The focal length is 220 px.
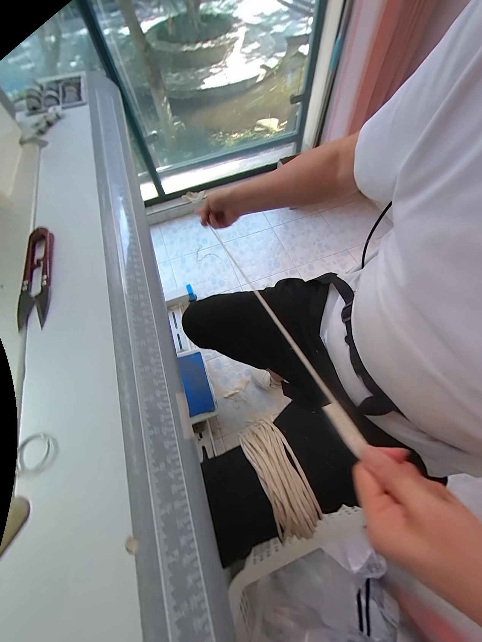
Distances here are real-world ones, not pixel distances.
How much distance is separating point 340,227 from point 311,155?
98.0 cm

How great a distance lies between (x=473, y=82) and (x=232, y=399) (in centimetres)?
86.9

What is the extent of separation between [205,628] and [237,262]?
1126mm

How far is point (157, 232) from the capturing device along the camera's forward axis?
4.050 ft

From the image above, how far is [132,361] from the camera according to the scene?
0.185m

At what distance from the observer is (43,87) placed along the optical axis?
386mm

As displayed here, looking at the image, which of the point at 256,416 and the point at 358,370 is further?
the point at 256,416

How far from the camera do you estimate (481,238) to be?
0.159m

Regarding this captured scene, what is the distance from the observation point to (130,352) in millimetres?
189

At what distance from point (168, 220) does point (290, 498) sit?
4.574 ft

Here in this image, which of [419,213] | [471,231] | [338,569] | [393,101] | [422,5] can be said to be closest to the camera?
[471,231]

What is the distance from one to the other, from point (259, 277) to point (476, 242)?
3.126 ft

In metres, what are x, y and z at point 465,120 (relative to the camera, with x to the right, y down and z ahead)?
(0.168, -0.150, 0.163)

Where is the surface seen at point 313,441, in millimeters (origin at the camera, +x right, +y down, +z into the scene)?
(106, 176, 317)

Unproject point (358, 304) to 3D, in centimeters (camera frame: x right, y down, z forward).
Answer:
(15.5, -2.2, 28.8)

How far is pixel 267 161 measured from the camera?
1.373m

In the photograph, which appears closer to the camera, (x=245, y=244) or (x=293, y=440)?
(x=293, y=440)

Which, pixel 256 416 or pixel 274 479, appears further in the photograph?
pixel 256 416

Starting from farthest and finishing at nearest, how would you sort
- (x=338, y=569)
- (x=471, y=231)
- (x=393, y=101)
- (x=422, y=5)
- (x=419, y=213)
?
(x=422, y=5), (x=338, y=569), (x=393, y=101), (x=419, y=213), (x=471, y=231)

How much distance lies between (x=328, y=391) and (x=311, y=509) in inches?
6.10

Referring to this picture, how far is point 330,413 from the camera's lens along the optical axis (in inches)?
9.27

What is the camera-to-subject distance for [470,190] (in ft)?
0.538

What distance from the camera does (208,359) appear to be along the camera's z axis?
36.44 inches
